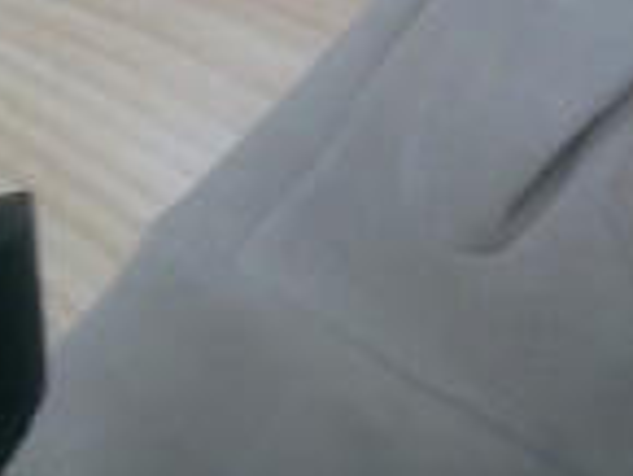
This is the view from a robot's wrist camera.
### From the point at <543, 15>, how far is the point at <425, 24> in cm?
2.2

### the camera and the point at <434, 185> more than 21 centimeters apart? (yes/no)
No

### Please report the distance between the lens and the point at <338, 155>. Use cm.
16.6

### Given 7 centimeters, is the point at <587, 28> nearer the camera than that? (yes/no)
No

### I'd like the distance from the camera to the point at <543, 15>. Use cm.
17.3

